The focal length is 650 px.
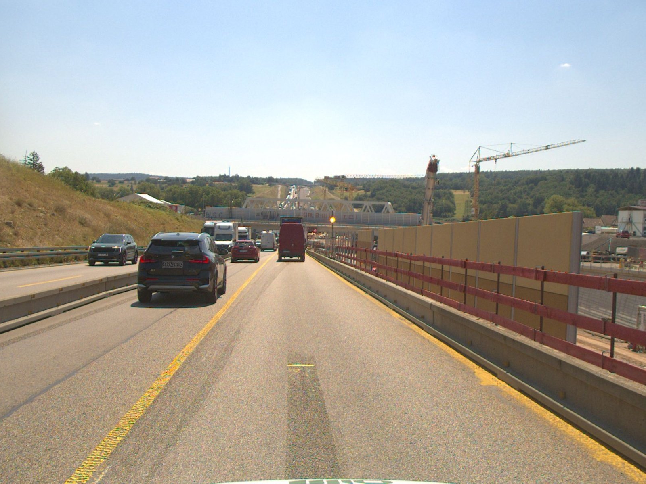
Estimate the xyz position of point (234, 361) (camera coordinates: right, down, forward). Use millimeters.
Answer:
(-1102, 1425, 8142)

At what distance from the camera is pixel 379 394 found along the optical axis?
652 centimetres

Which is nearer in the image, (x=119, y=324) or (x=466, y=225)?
(x=119, y=324)

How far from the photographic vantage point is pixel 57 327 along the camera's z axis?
36.0 ft

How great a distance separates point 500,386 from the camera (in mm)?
7084

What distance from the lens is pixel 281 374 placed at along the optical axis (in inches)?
294

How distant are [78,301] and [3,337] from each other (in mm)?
4311

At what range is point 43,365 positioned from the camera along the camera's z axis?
7626mm

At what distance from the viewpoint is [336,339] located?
1012cm

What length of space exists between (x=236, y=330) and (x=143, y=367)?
3.18 meters

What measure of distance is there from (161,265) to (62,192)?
6063 centimetres

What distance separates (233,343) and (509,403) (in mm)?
4523

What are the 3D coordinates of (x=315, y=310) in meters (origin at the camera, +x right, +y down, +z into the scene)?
(-0.17, 1.43, 14.21)

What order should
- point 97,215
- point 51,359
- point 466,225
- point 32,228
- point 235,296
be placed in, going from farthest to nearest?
1. point 97,215
2. point 32,228
3. point 466,225
4. point 235,296
5. point 51,359

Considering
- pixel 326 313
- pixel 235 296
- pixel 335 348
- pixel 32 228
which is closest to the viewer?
pixel 335 348

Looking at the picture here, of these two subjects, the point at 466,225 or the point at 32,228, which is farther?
the point at 32,228

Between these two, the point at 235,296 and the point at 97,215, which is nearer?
the point at 235,296

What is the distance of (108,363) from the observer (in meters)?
7.86

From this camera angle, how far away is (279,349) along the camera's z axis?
359 inches

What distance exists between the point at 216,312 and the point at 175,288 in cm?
122

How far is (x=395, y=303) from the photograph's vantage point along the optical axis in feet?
49.3

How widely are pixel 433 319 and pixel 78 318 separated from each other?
6.57m

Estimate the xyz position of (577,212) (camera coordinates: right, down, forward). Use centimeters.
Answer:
(772, -85, 1997)
